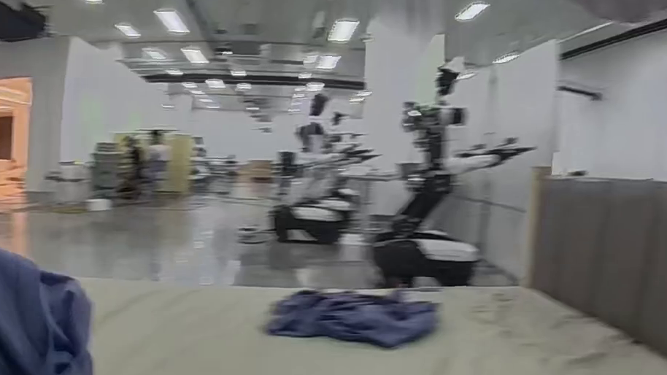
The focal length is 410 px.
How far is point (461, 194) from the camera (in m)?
3.895
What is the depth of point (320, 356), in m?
0.695
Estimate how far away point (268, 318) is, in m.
0.865
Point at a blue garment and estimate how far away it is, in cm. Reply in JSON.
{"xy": [381, 320], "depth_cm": 77.4}
